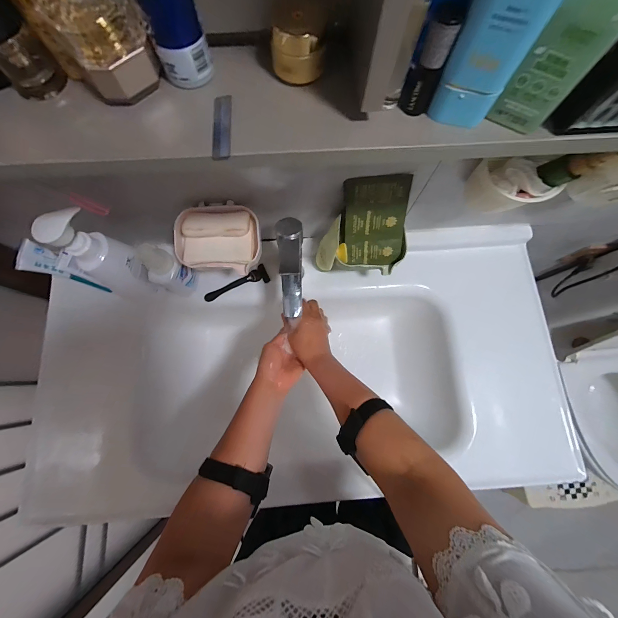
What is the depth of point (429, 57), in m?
0.179
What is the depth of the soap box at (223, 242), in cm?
43.6
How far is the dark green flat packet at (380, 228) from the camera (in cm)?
45.4
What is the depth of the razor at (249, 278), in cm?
56.8
